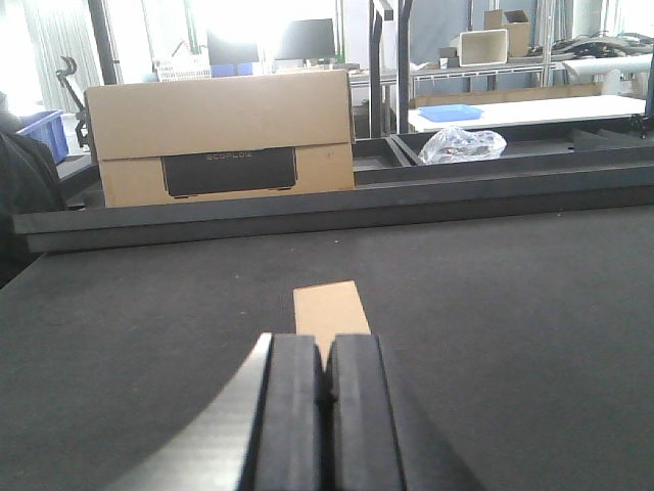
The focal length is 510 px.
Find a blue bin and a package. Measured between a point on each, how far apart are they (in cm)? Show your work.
Blue bin: at (453, 112), depth ≈ 235.5 cm
Package: at (260, 135), depth ≈ 94.2 cm
Offset in the image plane ≈ 81.8 cm
Depth offset = 235.5 - 94.2 = 141.3 cm
Total distance = sqrt(offset in the image plane^2 + depth offset^2) = sqrt(81.8^2 + 141.3^2) = 163.3 cm
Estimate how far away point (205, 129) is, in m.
0.93
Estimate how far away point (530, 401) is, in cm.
51.0
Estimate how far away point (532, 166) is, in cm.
120.0
